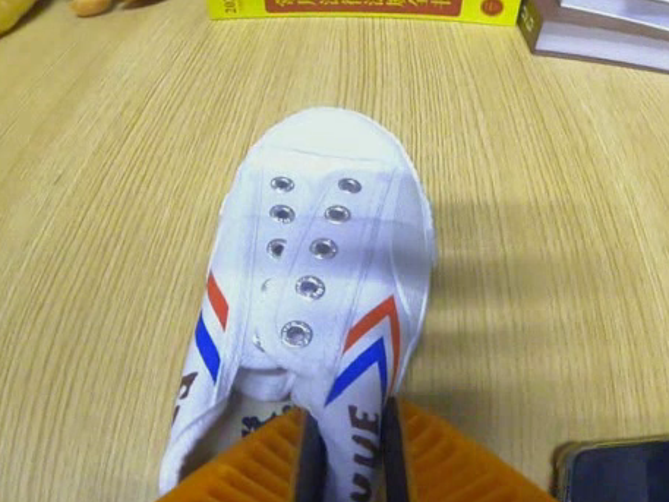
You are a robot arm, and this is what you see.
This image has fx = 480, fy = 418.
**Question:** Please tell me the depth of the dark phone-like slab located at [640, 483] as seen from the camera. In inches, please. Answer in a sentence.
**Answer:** It's 5.6 in away.

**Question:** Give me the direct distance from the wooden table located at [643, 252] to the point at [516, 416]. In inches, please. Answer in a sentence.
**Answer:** That's roughly 4.7 in.

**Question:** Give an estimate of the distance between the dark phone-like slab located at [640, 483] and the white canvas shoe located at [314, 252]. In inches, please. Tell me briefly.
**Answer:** Just about 6.7 in.

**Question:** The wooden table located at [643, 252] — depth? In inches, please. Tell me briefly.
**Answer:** 8.3 in, roughly.

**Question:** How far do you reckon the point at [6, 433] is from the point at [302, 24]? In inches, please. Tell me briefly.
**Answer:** Best guess: 14.4 in.

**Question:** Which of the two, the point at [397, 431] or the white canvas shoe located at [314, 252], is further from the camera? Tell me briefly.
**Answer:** The white canvas shoe located at [314, 252], by depth.

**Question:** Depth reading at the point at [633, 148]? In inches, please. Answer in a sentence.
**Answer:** It's 9.8 in away.

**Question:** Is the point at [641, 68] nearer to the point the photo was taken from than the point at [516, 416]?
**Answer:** no

